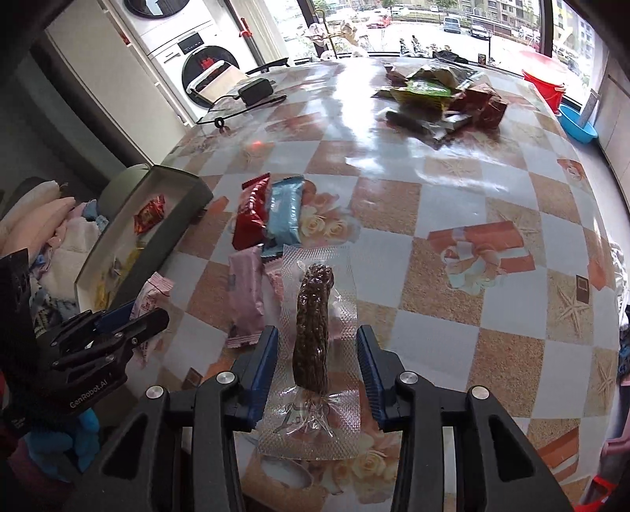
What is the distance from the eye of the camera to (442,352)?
0.148 metres

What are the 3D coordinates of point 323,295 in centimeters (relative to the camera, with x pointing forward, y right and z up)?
(12.6, 0.3, -1.3)

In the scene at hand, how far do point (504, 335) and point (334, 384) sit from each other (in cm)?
13.3

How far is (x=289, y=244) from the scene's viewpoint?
0.207 m

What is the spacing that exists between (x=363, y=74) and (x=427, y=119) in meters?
0.227

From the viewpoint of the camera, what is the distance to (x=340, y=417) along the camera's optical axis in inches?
4.17

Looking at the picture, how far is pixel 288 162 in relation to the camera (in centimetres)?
27.7

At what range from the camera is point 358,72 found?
1.209 feet

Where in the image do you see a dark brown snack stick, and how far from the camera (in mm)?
(313,327), 116 mm

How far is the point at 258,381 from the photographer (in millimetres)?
79

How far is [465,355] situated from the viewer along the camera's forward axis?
0.141m

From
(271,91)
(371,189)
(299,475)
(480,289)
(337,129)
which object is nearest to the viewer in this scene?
(299,475)

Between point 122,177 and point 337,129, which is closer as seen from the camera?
point 337,129

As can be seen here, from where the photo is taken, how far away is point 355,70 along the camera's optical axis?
378 mm

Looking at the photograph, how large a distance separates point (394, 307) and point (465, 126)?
0.856ft

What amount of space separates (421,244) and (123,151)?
4.011 feet

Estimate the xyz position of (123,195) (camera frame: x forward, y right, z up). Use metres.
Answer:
(0.599, -0.653, 0.250)
